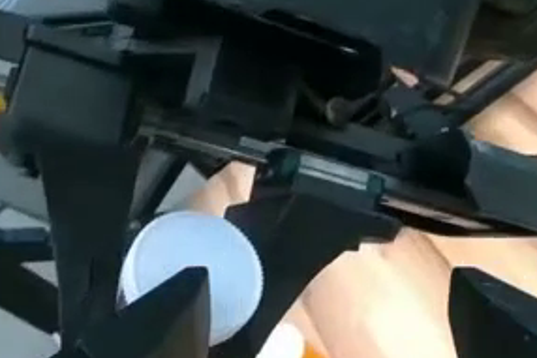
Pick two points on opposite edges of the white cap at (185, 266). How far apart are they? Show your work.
Real size ≈ 2.8 cm
Opposite edges: (134, 242), (260, 301)
Size in the image = √((260 - 134)² + (301 - 242)²) = 139 px
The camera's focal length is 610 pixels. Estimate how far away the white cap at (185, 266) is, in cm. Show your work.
Distance = focal length × real size / size in the image = 610 × 2.8 / 139 = 12.3 cm
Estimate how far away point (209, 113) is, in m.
0.126
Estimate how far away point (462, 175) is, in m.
0.148
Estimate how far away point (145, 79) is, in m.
0.135
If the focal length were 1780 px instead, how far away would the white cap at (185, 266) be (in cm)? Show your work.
Distance = focal length × real size / size in the image = 1780 × 2.8 / 139 = 35.9 cm
